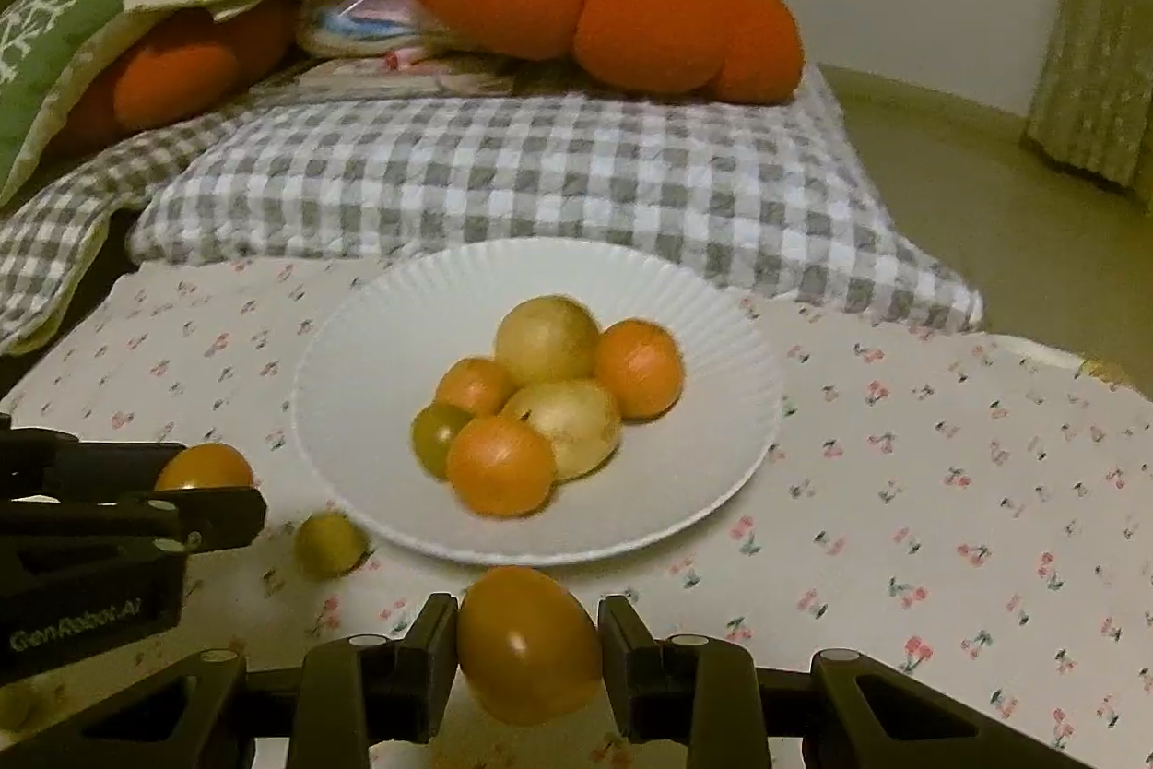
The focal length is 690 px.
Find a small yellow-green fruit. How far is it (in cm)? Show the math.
Location: (328, 544)
Edges: (304, 521), (352, 570)
Span in the image = √((352 - 304)² + (570 - 521)²) = 69 px
Actual span ≈ 2.8 cm
Distance = focal length × actual span / span in the image = 690 × 2.8 / 69 = 28.0 cm
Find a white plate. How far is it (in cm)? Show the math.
Location: (368, 344)
Edges: (291, 393), (783, 412)
Span in the image = √((783 - 291)² + (412 - 393)²) = 492 px
Actual span ≈ 21.0 cm
Distance = focal length × actual span / span in the image = 690 × 21.0 / 492 = 29.5 cm
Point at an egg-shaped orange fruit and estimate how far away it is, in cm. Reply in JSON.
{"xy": [529, 648], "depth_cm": 13.1}
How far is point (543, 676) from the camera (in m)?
0.130
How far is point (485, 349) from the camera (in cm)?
34.8
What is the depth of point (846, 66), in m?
1.818
